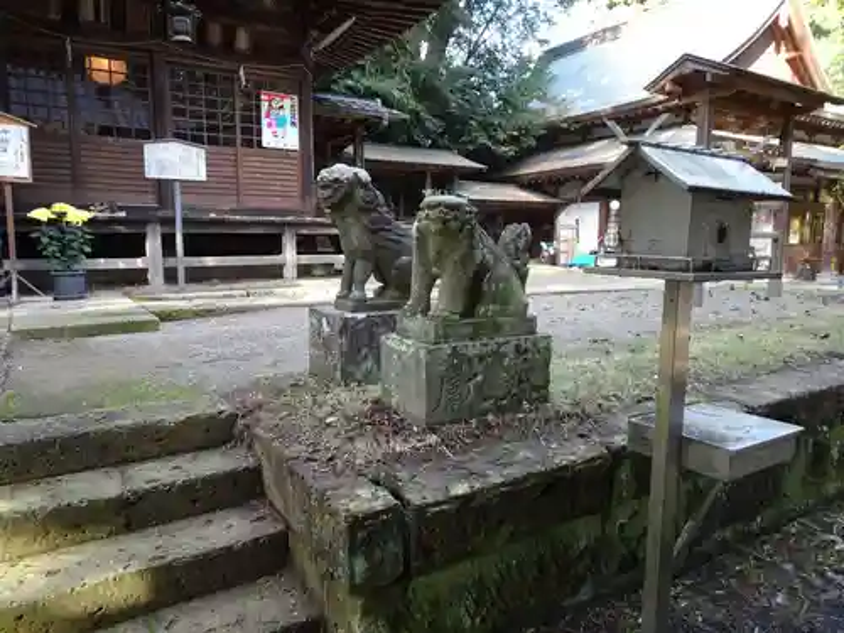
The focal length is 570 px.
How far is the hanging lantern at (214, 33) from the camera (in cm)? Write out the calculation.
Edge pixels: (214, 21), (214, 47)
Real size ≈ 37.5 cm
Size in the image = 47 - 21 = 26 px
Depth = focal length × real size / size in the image = 570 × 37.5 / 26 = 822.1 cm
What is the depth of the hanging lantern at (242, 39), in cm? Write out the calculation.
Edge pixels: (243, 26), (241, 52)
Real size ≈ 38.3 cm
Size in the image = √((243 - 241)² + (52 - 26)²) = 26 px
Depth = focal length × real size / size in the image = 570 × 38.3 / 26 = 839.7 cm
